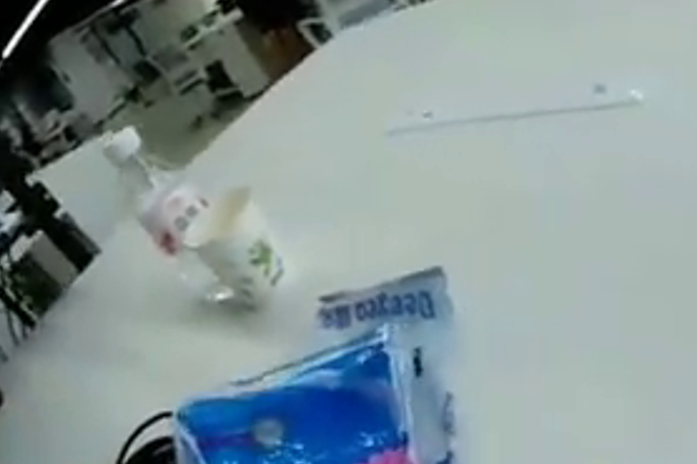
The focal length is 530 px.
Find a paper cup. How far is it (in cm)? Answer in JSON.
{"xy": [229, 234], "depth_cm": 39.6}
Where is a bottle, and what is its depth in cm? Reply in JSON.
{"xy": [166, 201], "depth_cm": 42.7}
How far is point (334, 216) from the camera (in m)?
0.495
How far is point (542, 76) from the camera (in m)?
0.509
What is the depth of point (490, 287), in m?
0.327
